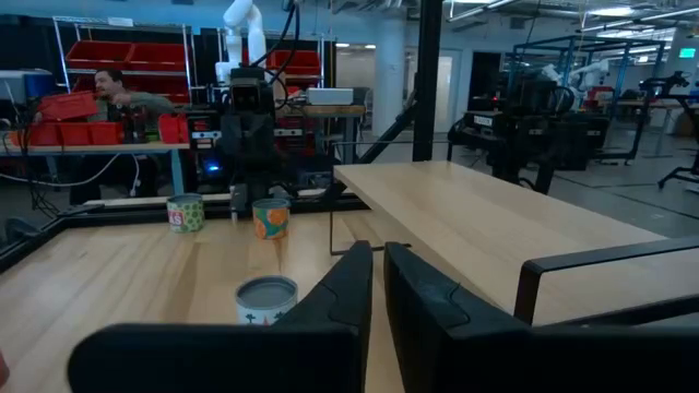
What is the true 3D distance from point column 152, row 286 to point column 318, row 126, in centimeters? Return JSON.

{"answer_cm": 216.9}

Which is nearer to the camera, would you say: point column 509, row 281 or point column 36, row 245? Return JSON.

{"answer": "point column 509, row 281"}

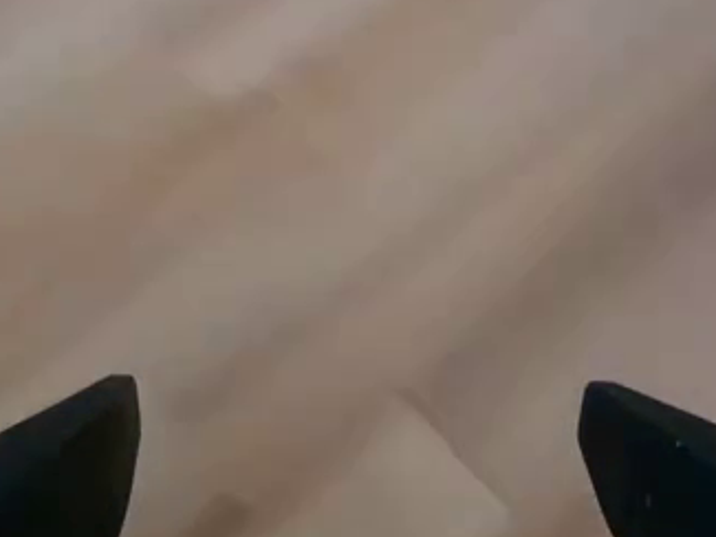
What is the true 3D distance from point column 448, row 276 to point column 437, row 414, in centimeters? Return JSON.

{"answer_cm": 4.0}

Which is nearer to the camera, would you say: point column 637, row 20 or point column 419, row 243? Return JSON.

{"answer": "point column 419, row 243"}

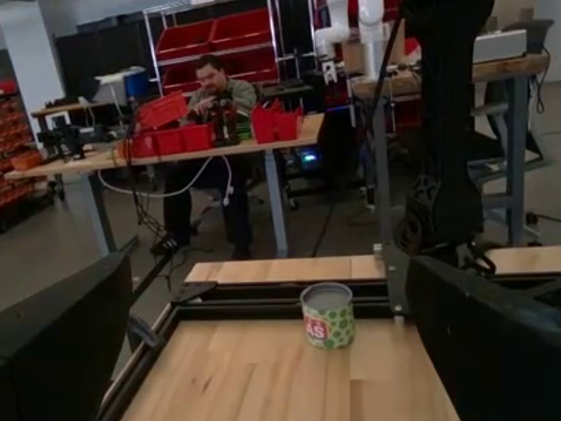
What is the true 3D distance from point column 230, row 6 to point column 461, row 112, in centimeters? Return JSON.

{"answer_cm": 369.6}

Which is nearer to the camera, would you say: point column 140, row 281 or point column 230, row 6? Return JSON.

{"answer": "point column 140, row 281"}

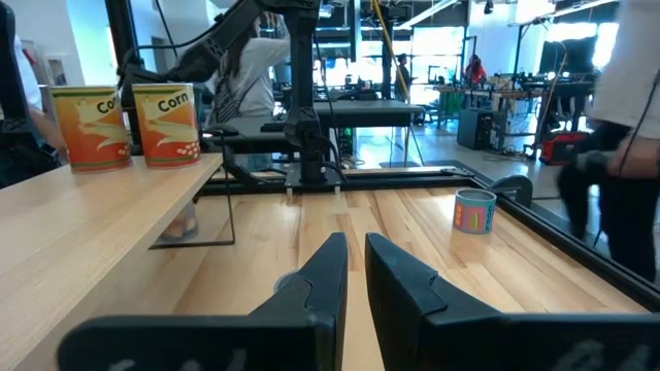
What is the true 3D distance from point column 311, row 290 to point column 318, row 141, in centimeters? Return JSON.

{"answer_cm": 67.7}

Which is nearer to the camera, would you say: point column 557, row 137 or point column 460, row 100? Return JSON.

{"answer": "point column 557, row 137"}

